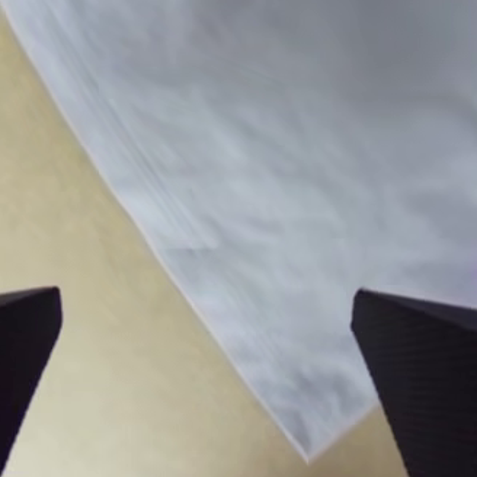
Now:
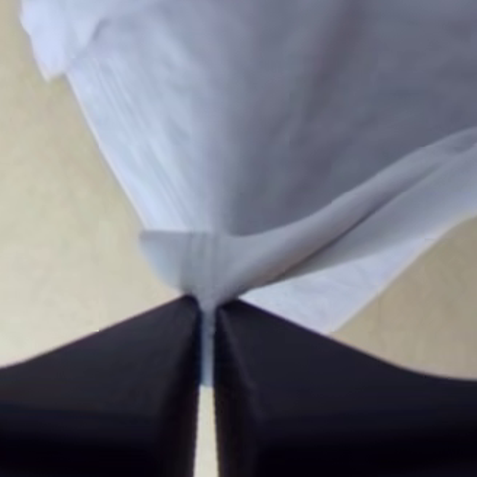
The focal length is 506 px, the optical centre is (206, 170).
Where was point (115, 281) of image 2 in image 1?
[17, 142]
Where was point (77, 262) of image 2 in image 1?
out of view
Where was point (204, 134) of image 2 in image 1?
out of view
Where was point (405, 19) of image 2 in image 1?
out of view
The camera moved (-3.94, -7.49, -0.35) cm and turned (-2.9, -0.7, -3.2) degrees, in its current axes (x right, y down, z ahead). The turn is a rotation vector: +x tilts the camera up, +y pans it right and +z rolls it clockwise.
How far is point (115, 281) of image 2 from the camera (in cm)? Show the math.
Match in image 1: (17, 142)
Lens distortion: too large to triangulate
Estimated depth ≈ 21.1 cm
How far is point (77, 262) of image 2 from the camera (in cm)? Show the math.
Match in image 1: out of view, so can't triangulate
Estimated depth ≈ 21.1 cm
